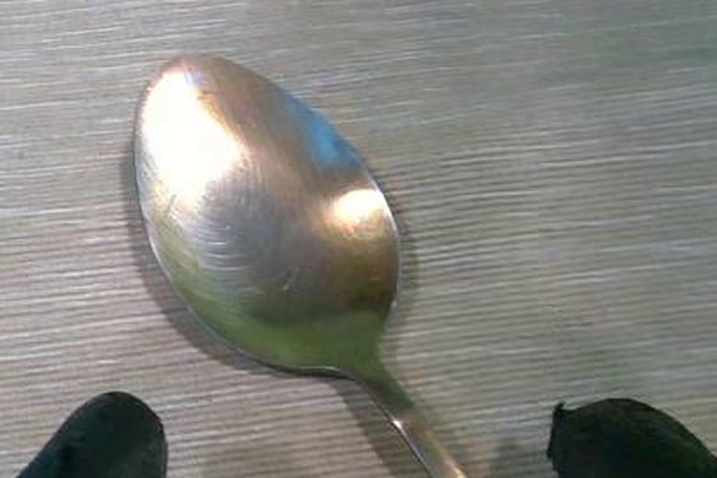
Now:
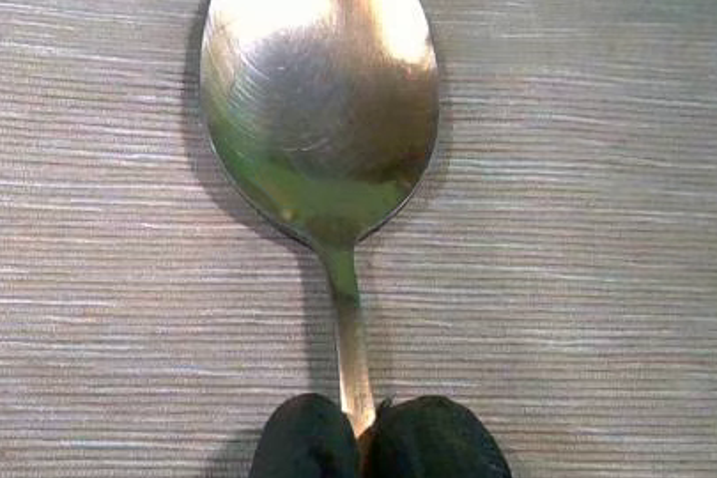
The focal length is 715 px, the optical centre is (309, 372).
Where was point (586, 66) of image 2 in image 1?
[500, 138]
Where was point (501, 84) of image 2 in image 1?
[420, 170]
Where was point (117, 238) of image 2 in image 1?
[78, 378]
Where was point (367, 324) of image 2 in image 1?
moved
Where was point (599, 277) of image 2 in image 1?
[535, 343]
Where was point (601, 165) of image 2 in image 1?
[524, 232]
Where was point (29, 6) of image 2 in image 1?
out of view
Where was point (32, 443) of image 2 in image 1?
out of view
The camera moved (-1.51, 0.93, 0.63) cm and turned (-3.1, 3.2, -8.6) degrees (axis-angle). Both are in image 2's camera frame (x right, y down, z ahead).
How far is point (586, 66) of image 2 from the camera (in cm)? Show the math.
Same point in image 1: (500, 138)
Lens distortion: small
Without the rotation = (500, 138) rotated by (3.1, -3.2, 8.6) degrees = (497, 127)
Shift in x = 497 - 586 = -89 px
Pixels from centre = 497 - 309 = 188 px
Depth = (focal length * move right - pixels from centre * move ahead) / shift = (715 * (-1.51) - 188 * 0.63) / (-89) = (-1079.65 - 118.44) / (-89) = -1198.09 / (-89) = 13.5 cm
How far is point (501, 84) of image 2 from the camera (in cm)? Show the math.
Same point in image 1: (420, 170)
Lens distortion: small
Without the rotation = (420, 170) rotated by (3.1, -3.2, 8.6) degrees = (413, 146)
Shift in x = 413 - 501 = -88 px
Pixels from centre = 413 - 309 = 104 px
Depth = (focal length * move right - pixels from centre * move ahead) / shift = (715 * (-1.51) - 104 * 0.63) / (-88) = (-1079.65 - 65.52) / (-88) = -1145.17 / (-88) = 13.0 cm
